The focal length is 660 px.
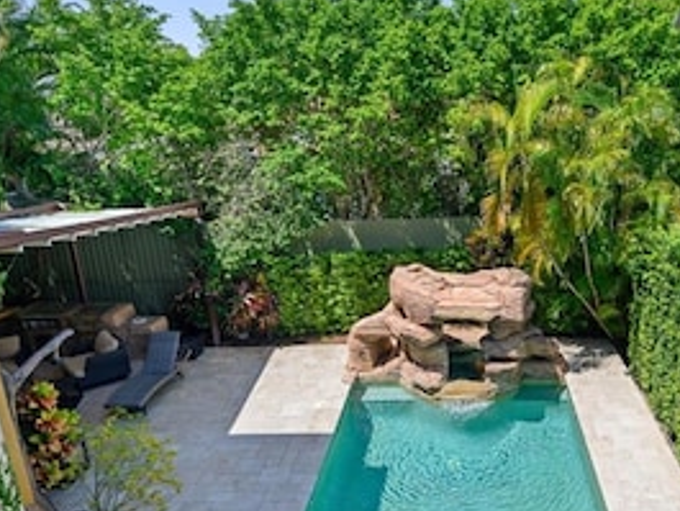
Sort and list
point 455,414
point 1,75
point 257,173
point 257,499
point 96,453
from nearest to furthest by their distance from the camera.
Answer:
point 96,453 → point 257,499 → point 455,414 → point 257,173 → point 1,75

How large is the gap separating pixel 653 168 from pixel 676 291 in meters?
4.51

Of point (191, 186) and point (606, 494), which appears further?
point (191, 186)

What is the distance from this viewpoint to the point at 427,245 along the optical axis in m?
18.7

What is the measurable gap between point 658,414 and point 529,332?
366 cm

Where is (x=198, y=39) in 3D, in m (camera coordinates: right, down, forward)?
(-3.82, -6.31, 21.31)

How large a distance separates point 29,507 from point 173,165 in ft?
32.7

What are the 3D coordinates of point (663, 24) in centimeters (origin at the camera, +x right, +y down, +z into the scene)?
(824, -581, 1570)

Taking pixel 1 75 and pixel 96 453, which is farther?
pixel 1 75

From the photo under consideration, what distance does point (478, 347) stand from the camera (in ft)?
47.9

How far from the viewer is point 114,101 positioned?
66.5 ft

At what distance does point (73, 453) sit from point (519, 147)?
34.2 feet

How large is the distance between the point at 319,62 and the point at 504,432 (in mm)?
10402

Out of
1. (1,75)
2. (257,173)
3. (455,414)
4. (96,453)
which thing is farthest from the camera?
(1,75)

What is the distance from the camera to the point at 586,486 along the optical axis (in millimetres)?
10632

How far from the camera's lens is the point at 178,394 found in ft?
51.4

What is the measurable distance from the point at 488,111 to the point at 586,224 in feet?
12.0

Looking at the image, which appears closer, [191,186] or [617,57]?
[617,57]

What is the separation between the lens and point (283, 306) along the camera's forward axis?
1801 centimetres

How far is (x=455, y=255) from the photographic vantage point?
17.5 metres

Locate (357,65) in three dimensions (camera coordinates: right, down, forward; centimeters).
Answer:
(70, -476, 1729)

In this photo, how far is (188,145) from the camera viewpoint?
1827cm

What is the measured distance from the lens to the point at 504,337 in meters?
14.7
